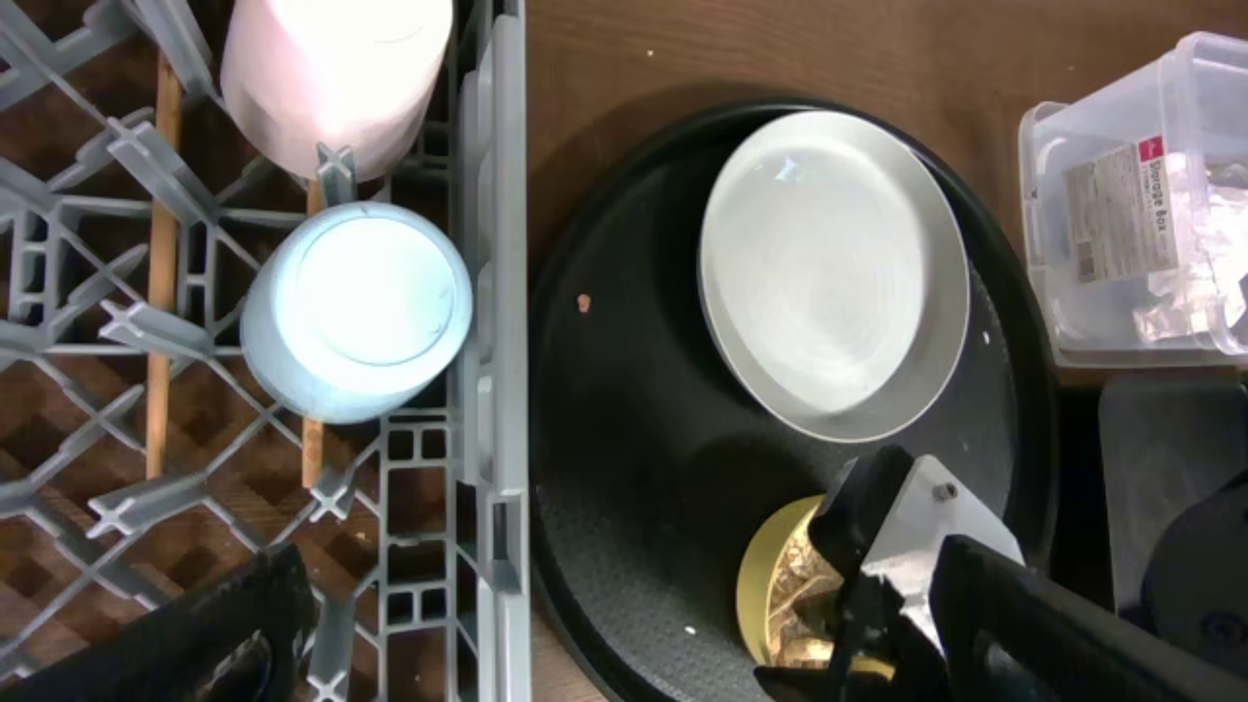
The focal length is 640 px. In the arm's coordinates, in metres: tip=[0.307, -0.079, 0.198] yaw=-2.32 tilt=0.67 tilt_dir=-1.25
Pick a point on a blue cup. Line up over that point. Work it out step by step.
Blue cup: pixel (357, 312)
Going straight down, the gripper lands at: (493, 498)
Error right in the picture ~ -0.043 m
Error up in the picture ~ 0.055 m
Picture right, in the arm's axes = (cos(yaw), sin(yaw)) = (cos(-2.32), sin(-2.32)) = (-0.681, -0.732)
Picture up, in the arm's axes = (-sin(yaw), cos(yaw)) = (0.732, -0.681)
Move = error right * picture right + error up * picture up = -0.043 * (-0.681, -0.732) + 0.055 * (0.732, -0.681) = (0.070, -0.006) m
New position = tip + move = (0.307, -0.079) + (0.070, -0.006) = (0.377, -0.085) m
Length of the move = sqrt(0.070**2 + (-0.006)**2) = 0.070 m
Lined up before the move (within 0.02 m)? 0.070 >= 0.02, so no
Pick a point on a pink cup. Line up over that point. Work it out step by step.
Pink cup: pixel (332, 69)
Going straight down, the gripper lands at: (493, 498)
Error right in the picture ~ -0.055 m
Error up in the picture ~ 0.131 m
Picture right, in the arm's axes = (cos(yaw), sin(yaw)) = (cos(-2.32), sin(-2.32)) = (-0.681, -0.732)
Picture up, in the arm's axes = (-sin(yaw), cos(yaw)) = (0.732, -0.681)
Move = error right * picture right + error up * picture up = -0.055 * (-0.681, -0.732) + 0.131 * (0.732, -0.681) = (0.133, -0.049) m
New position = tip + move = (0.307, -0.079) + (0.133, -0.049) = (0.440, -0.128) m
Length of the move = sqrt(0.133**2 + (-0.049)**2) = 0.142 m
Lined up before the move (within 0.02 m)? 0.142 >= 0.02, so no
